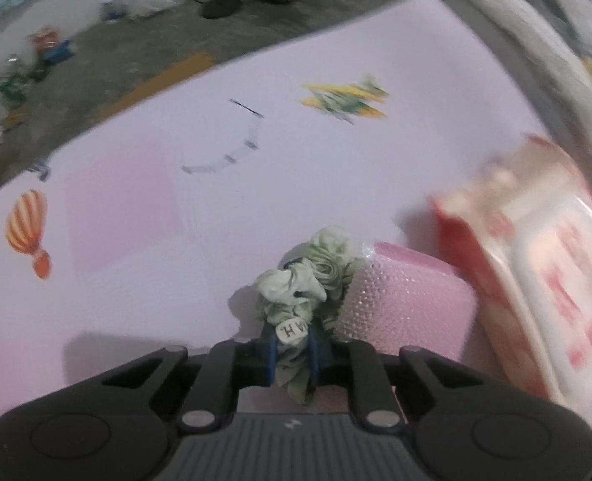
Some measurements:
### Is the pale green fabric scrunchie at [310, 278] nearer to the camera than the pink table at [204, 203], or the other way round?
the pale green fabric scrunchie

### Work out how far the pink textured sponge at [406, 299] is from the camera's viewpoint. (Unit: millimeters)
129 millimeters

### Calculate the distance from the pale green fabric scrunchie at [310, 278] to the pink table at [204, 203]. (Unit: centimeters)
10.1 centimeters

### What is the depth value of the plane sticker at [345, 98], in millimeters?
217 millimeters

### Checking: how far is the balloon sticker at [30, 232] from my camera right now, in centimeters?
19.6 centimeters

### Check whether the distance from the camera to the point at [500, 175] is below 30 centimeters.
yes

